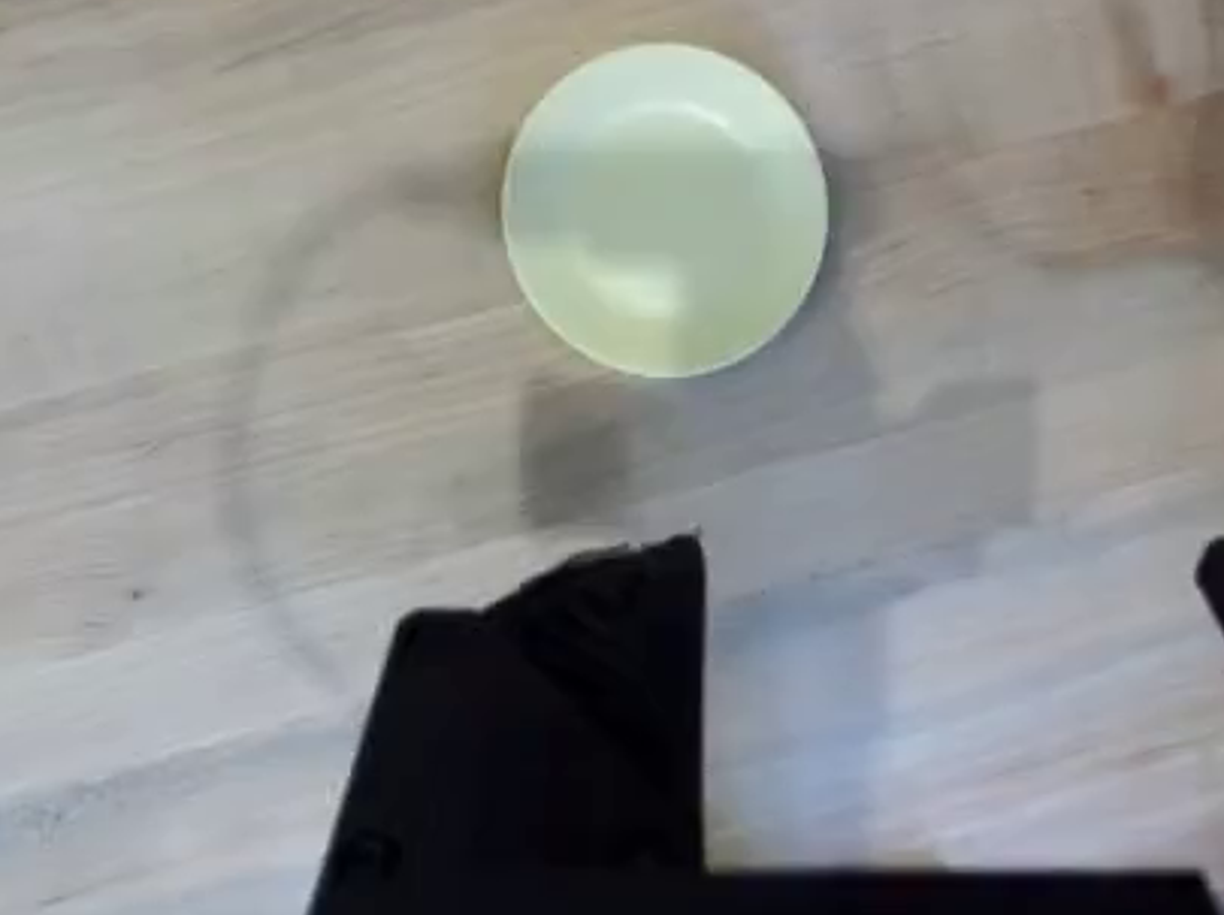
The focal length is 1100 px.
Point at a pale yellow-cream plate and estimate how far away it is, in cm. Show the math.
Position in the image: (663, 209)
Edge pixels: (547, 93), (782, 328)
Size in pixels = √((782 - 547)² + (328 - 93)²) = 332 px
Real size ≈ 11.6 cm
Depth = focal length · real size / size in pixels = 1100 · 11.6 / 332 = 38.4 cm
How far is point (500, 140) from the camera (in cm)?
38.8
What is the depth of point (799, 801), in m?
0.44
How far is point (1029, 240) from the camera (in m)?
0.41
